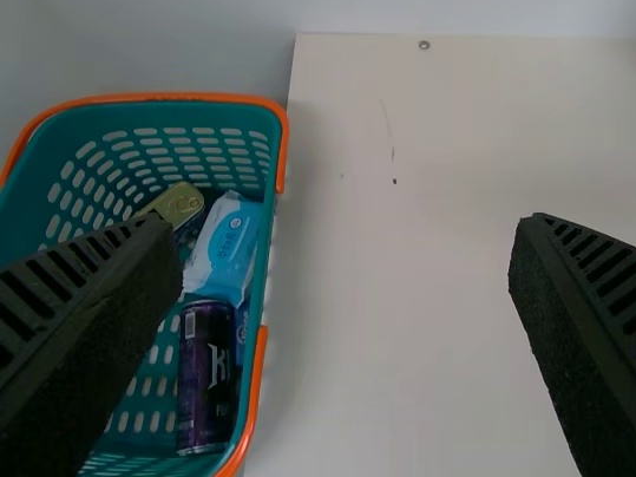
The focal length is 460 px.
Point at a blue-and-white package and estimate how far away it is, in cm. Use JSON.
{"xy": [218, 269], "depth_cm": 55.2}
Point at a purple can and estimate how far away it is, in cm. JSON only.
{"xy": [205, 412], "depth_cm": 47.1}
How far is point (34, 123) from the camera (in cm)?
46.4
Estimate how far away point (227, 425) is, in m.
0.473
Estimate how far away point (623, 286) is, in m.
0.085
